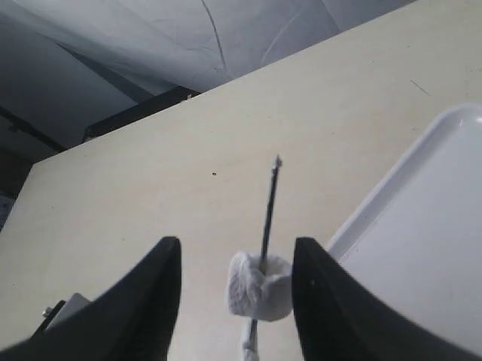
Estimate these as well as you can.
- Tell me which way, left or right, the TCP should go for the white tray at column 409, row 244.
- Right.
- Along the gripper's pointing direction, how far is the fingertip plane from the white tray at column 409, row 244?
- Roughly 6.7 in.
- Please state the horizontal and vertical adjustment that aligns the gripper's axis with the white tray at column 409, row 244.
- 5.8 in right, 4.0 in down.
